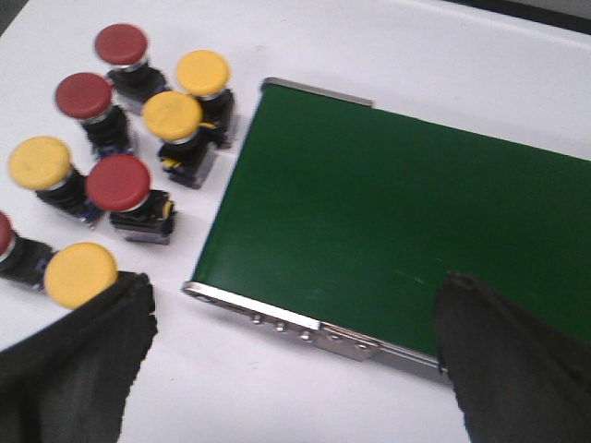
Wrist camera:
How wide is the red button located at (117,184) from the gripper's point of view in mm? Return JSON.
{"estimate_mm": 37}
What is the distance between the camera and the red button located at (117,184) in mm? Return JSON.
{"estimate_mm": 273}
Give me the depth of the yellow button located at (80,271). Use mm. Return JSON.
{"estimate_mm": 248}
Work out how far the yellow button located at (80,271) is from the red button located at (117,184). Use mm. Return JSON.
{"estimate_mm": 56}
